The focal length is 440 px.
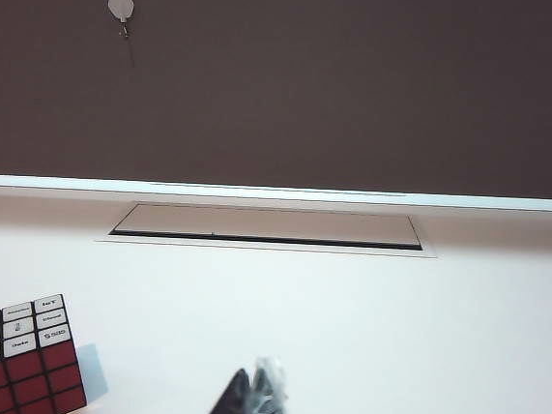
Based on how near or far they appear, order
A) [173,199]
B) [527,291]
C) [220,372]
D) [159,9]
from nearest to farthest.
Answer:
[220,372] → [527,291] → [159,9] → [173,199]

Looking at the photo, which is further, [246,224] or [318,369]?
[246,224]

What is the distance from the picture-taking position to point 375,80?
21.63 inches

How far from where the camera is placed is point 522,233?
546 millimetres

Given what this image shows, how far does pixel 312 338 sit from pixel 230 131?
0.326 metres

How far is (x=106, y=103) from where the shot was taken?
0.593 metres

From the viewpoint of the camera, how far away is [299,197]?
2.070ft

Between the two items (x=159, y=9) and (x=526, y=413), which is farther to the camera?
(x=159, y=9)

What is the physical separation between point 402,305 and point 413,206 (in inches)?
9.62

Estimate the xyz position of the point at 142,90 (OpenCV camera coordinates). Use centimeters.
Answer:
(-17.3, -15.2, 58.1)

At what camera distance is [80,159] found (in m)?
0.631

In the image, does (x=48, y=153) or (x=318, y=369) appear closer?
(x=318, y=369)

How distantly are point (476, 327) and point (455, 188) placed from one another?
0.893 ft

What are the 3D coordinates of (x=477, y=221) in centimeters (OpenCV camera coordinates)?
(26.7, 2.0, 57.5)

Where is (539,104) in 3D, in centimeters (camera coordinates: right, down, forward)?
(33.3, -12.9, 54.4)

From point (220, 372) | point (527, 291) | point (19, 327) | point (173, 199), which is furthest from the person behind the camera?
point (173, 199)

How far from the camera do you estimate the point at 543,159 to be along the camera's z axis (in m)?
0.574

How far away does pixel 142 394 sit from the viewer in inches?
12.27

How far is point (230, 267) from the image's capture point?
0.465 m

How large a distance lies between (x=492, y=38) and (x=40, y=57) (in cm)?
56.1

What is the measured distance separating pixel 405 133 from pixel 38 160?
20.09 inches

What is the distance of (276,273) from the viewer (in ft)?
1.495

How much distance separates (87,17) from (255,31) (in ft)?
0.676
